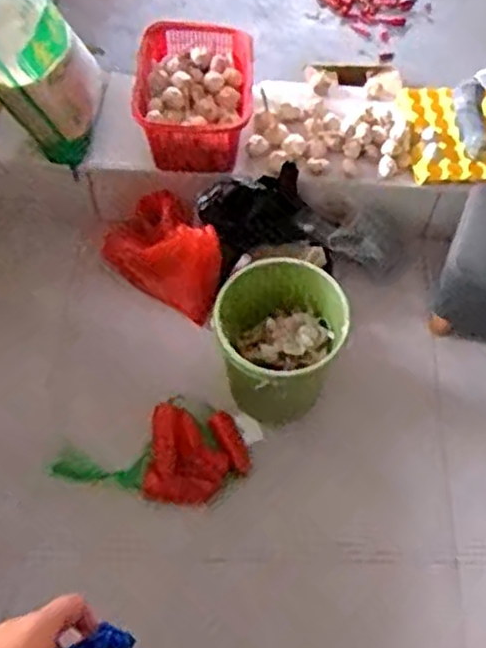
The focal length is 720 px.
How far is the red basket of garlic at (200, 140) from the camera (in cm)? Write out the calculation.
Edge pixels: (192, 21), (192, 172)
True size ≈ 33.1 cm
Size in the image = 172 - 21 = 151 px
Depth = focal length × true size / size in the image = 720 × 33.1 / 151 = 157.8 cm
